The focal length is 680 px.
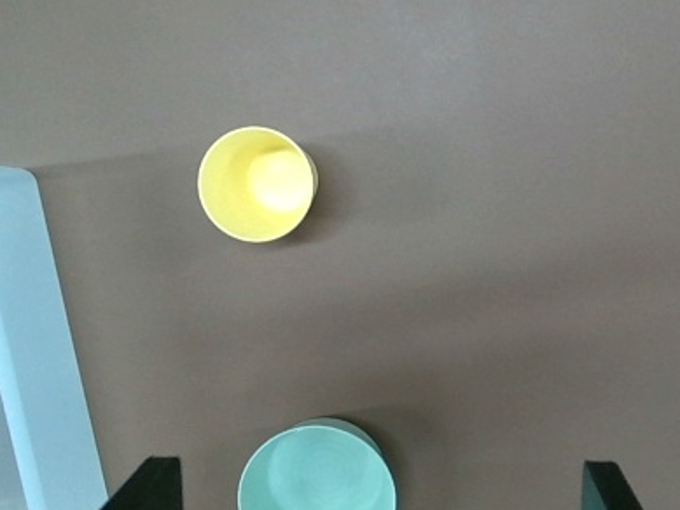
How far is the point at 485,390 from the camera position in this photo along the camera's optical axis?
54.5 cm

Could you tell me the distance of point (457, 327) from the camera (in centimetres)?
53.8

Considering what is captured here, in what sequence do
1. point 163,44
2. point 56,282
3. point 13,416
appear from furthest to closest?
point 56,282 → point 163,44 → point 13,416

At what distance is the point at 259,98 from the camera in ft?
1.720

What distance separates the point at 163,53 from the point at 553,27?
29.6 cm

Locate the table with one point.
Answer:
(651, 49)

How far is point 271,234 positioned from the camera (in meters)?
0.494

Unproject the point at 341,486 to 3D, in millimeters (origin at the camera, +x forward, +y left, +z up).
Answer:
(566, -3, -188)

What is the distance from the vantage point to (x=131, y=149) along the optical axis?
0.544 meters

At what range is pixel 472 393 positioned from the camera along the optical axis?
1.793 feet

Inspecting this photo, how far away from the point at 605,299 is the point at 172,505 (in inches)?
17.27

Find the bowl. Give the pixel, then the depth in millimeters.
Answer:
(315,500), 571 millimeters

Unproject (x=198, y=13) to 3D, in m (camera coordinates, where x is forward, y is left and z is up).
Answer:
(0.518, 0.106, 0.183)

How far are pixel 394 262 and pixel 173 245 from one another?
0.571ft

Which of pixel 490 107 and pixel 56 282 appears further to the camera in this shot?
pixel 56 282

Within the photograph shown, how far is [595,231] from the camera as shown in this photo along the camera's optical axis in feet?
1.668

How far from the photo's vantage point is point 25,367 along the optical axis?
0.502m

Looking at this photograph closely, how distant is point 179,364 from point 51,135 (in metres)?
0.205

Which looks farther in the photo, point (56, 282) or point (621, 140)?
point (56, 282)
